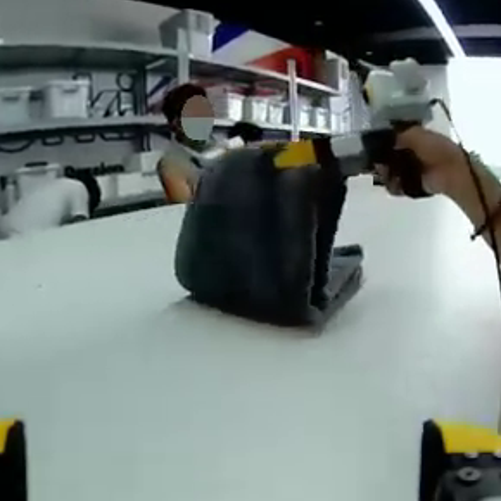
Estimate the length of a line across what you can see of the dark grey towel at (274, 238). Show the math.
True size ~ 23.5 cm
Endpoints: (184, 214), (360, 261)
Size in the image = sqrt((360 - 184)**2 + (261 - 214)**2) = 182 px
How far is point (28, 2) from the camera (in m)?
2.036
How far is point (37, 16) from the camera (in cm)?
212.9
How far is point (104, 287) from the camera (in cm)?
50.3
